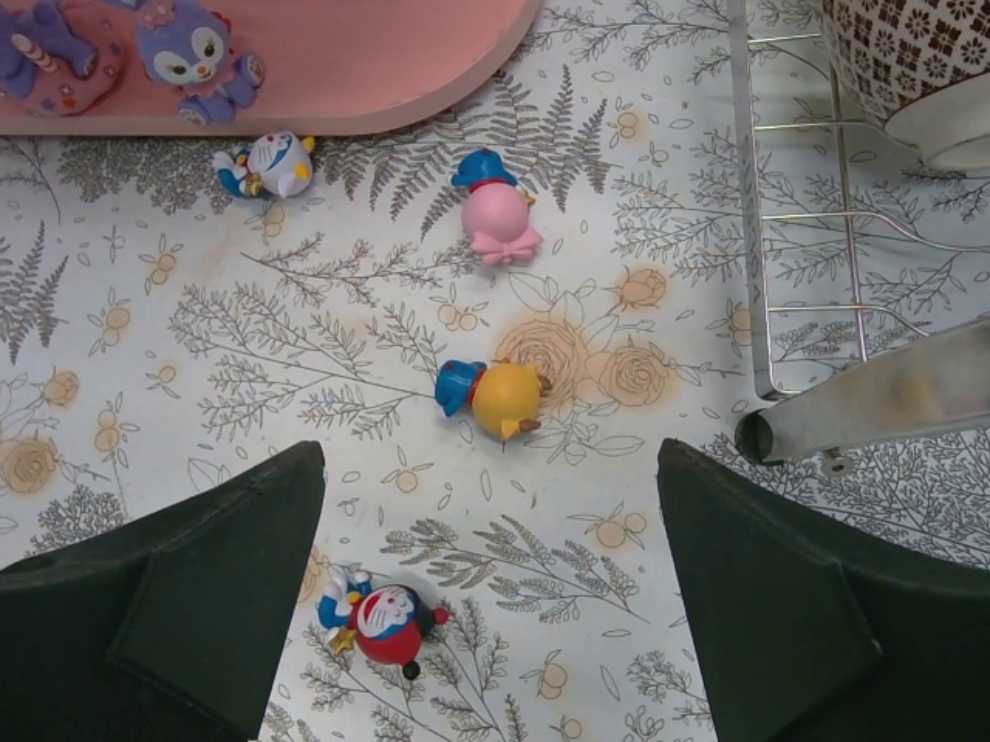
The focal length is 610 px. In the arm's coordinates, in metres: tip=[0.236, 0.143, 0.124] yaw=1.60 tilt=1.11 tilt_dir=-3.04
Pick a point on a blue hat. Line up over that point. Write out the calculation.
Blue hat: at (455, 379)
Spot straight below the gripper: (533, 484)
Error right in the image: about -0.029 m
Error up in the image: about 0.041 m
Image right, in the arm's axes = (cos(yaw), sin(yaw)) = (cos(1.60), sin(1.60)) = (-0.029, 1.000)
Image up, in the arm's axes = (-sin(yaw), cos(yaw)) = (-1.000, -0.029)
Move = error right * image right + error up * image up = -0.029 * (-0.029, 1.000) + 0.041 * (-1.000, -0.029) = (-0.040, -0.030) m
Target = tip + move = (0.236, 0.143) + (-0.040, -0.030) = (0.196, 0.113) m
Length of the move = sqrt((-0.040)^2 + (-0.030)^2) = 0.050 m
Already lined up (within 0.02 m)? 0.050 >= 0.02, so no
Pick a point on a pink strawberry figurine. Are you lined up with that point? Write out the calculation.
Pink strawberry figurine: at (497, 209)
Spot straight below the gripper: (533, 484)
Error right in the image: about -0.011 m
Error up in the image: about 0.113 m
Image right, in the arm's axes = (cos(yaw), sin(yaw)) = (cos(1.60), sin(1.60)) = (-0.029, 1.000)
Image up, in the arm's axes = (-sin(yaw), cos(yaw)) = (-1.000, -0.029)
Move = error right * image right + error up * image up = -0.011 * (-0.029, 1.000) + 0.113 * (-1.000, -0.029) = (-0.113, -0.014) m
Target = tip + move = (0.236, 0.143) + (-0.113, -0.014) = (0.123, 0.129) m
Length of the move = sqrt((-0.113)^2 + (-0.014)^2) = 0.114 m
Lined up (within 0.02 m)? 0.114 >= 0.02, so no
